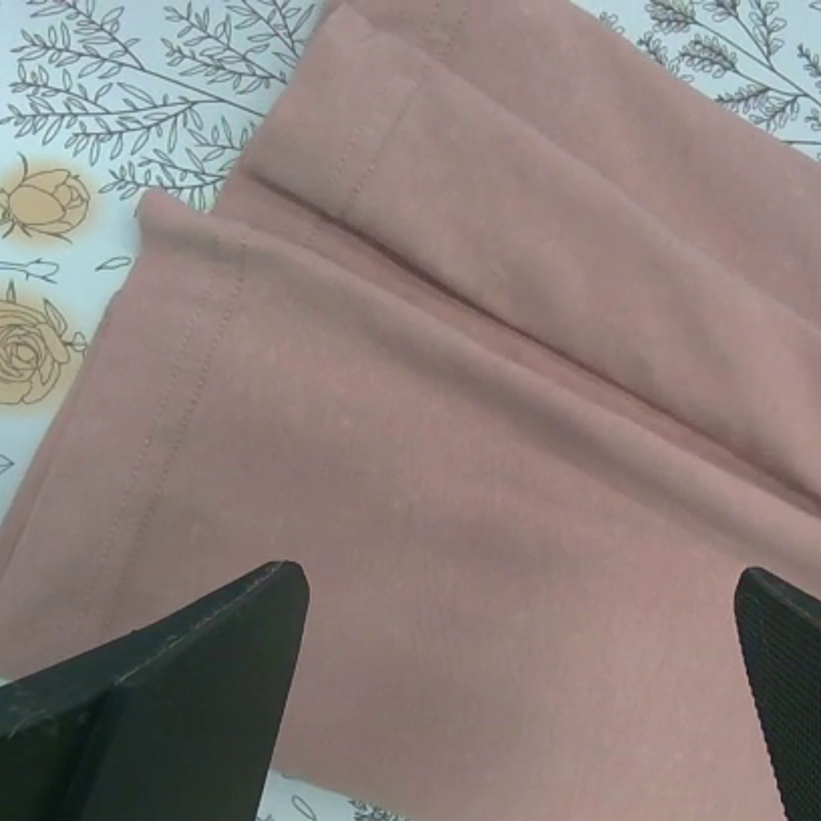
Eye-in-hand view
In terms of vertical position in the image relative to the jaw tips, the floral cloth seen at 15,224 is further up.
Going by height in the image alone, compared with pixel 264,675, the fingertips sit higher.
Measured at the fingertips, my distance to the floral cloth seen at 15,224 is 16.0cm.
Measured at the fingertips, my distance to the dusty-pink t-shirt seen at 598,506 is 8.0cm.
